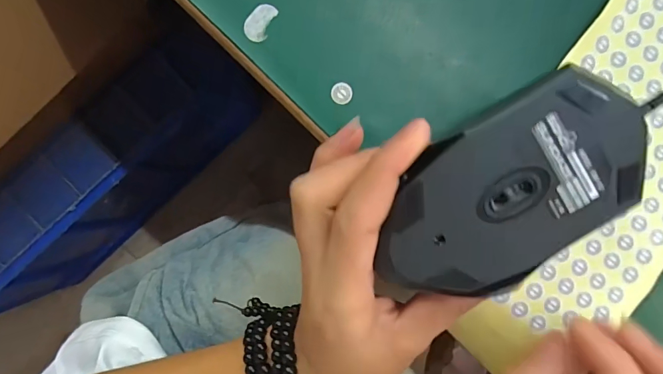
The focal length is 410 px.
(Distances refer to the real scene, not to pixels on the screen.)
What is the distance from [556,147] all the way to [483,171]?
0.092ft

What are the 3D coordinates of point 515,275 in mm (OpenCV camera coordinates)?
(73, 35, 164)

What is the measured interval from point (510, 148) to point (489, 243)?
1.47 inches

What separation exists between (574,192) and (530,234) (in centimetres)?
2.2

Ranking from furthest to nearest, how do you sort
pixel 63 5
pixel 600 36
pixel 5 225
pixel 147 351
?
pixel 5 225
pixel 63 5
pixel 147 351
pixel 600 36

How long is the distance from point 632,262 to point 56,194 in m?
0.635

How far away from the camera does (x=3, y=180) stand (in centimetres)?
54.4

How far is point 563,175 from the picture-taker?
0.513ft

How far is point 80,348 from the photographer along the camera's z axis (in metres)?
0.335

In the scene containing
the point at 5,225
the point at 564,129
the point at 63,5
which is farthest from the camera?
the point at 5,225

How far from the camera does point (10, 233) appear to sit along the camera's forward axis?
1.829 feet

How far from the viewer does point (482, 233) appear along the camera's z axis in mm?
161

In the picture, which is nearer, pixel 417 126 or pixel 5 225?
pixel 417 126

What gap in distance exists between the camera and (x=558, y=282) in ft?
0.666

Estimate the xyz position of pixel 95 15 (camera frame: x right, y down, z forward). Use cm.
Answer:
(-21.2, -15.4, 36.9)

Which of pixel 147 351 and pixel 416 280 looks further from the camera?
pixel 147 351

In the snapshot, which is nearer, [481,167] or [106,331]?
[481,167]

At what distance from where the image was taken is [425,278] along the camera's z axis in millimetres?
162

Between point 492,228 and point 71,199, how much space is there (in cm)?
58.8

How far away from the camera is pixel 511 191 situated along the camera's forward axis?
160 mm

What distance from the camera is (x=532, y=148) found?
15.5 cm

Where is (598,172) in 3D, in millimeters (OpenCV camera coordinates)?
(100, -6, 156)

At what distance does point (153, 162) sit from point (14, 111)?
10.36 inches
